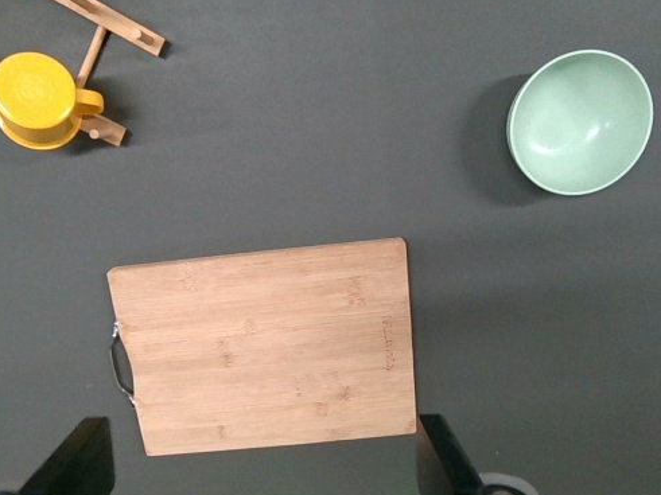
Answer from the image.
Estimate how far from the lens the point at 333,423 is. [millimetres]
About 619 mm from the camera.
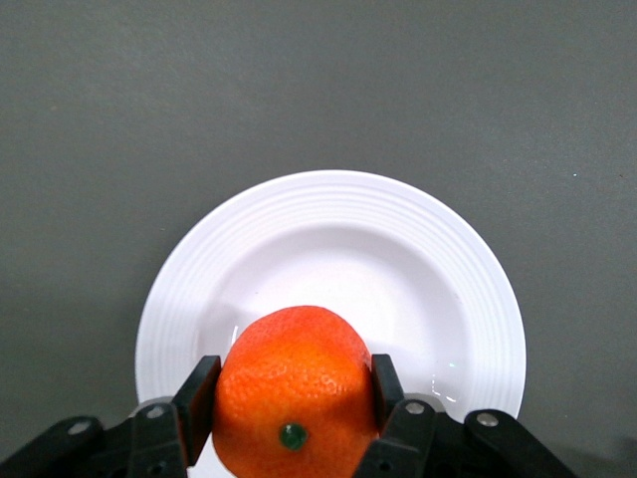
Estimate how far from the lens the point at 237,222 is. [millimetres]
About 215 mm from the camera.
